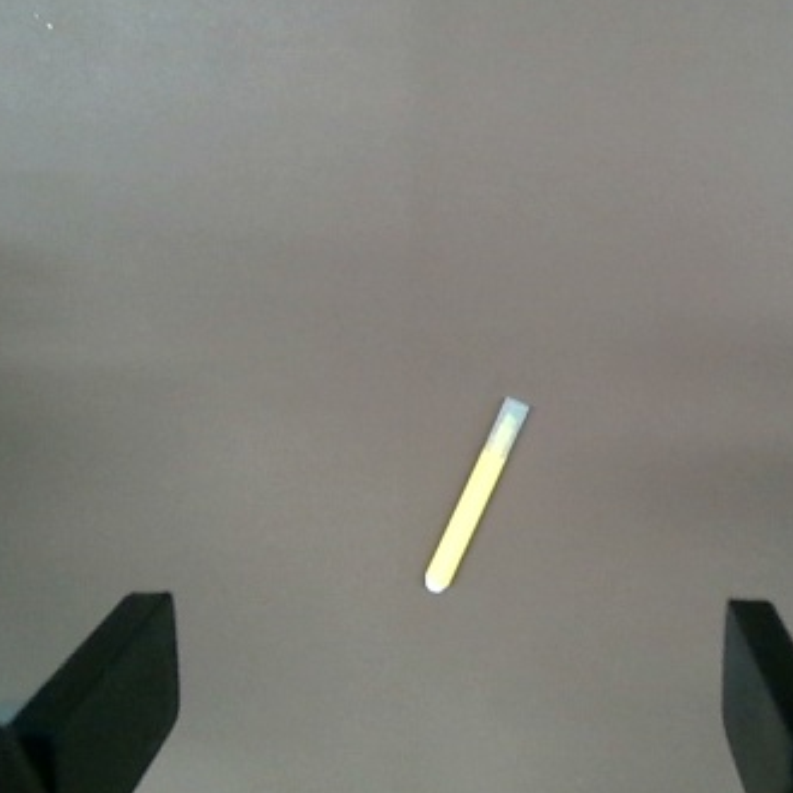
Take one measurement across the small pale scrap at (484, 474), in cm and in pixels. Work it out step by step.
Physical size ≈ 13.2 cm
Edges: (433, 589), (517, 403)
Apparent size = √((517 - 433)² + (589 - 403)²) = 204 px
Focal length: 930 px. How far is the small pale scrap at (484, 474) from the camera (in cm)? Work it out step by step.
Distance from the camera = focal length × physical size / apparent size = 930 × 13.2 / 204 = 60.2 cm
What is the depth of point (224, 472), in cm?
57.6
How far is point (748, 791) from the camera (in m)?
0.142
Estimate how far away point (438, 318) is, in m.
0.562
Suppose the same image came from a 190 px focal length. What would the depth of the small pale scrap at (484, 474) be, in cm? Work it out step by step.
Distance from the camera = focal length × physical size / apparent size = 190 × 13.2 / 204 = 12.3 cm
